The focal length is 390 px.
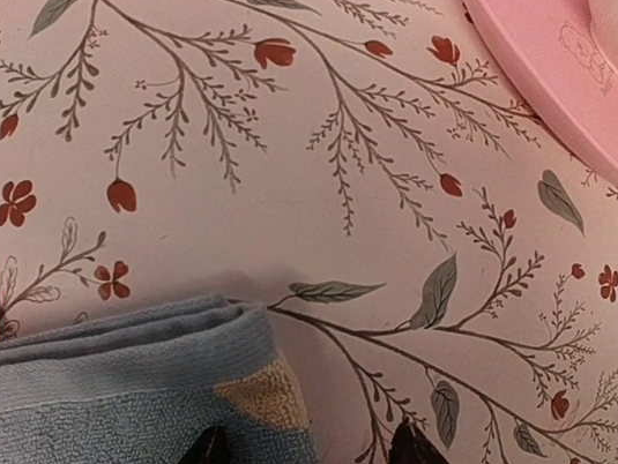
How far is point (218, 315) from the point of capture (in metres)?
0.10

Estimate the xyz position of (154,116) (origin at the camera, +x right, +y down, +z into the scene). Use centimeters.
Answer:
(-5.1, -3.9, 12.1)

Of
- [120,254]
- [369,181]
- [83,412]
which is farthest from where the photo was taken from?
[369,181]

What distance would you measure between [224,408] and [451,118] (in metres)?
0.13

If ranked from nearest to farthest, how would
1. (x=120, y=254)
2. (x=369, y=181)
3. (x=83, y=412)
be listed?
(x=83, y=412) < (x=120, y=254) < (x=369, y=181)

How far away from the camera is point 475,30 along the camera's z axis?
159 mm

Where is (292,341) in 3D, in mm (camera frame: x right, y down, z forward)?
(-5, 32, 111)

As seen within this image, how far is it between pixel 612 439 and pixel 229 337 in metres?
0.17

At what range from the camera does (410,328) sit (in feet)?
0.39

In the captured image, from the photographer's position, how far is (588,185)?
151 millimetres

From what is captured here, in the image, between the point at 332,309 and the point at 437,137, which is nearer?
the point at 332,309

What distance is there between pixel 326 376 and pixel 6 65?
166 mm

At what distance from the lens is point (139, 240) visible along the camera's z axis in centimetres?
11.0

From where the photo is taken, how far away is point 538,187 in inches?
5.62

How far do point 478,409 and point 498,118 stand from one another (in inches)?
4.50

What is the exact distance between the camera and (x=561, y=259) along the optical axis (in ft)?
0.45

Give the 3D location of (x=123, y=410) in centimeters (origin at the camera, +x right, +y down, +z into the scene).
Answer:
(-5.0, 4.8, 9.0)

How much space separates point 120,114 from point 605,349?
21.3 cm

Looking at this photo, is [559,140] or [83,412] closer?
[83,412]

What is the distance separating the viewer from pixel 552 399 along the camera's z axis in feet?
0.40

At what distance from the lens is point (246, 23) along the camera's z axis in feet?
0.45

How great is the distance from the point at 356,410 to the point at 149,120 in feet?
0.37

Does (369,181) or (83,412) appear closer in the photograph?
(83,412)
